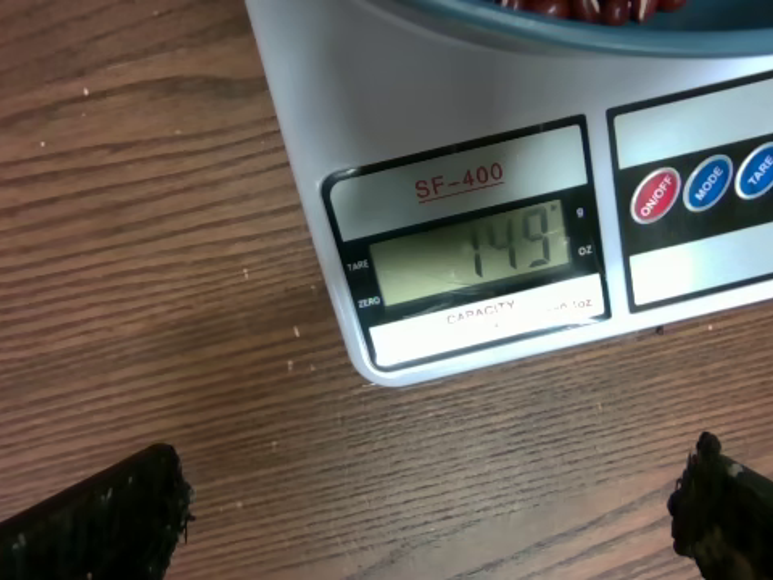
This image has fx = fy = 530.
Tell me the gap between the fingertips and the scale at 561,202.
(a) 3.1 inches
(b) 1.9 inches
a
Forward distance along the tool axis, fingertips to the display at 500,247?
(a) 4.7 inches
(b) 9.5 inches
(c) 2.4 inches
c
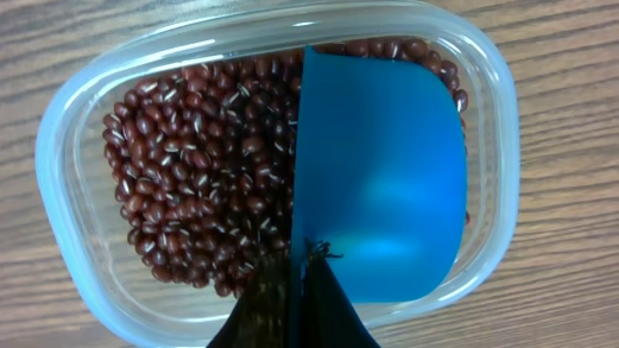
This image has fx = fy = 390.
Tell me the gap between the fingertips and the small blue scoop at 380,168.
(a) 1.3 inches
(b) 2.2 inches
a
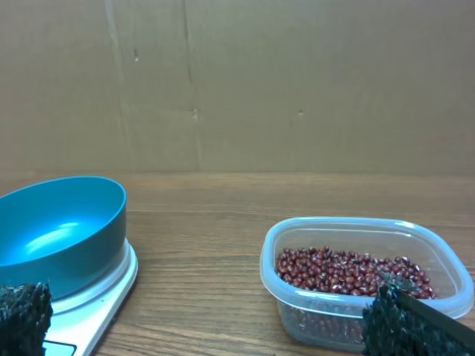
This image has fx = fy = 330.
Tell me the gap between the fingertips and the bright blue bowl at 44,236.
(a) 9.8 inches
(b) 20.8 inches
(c) 14.3 inches
(d) 30.2 inches
c
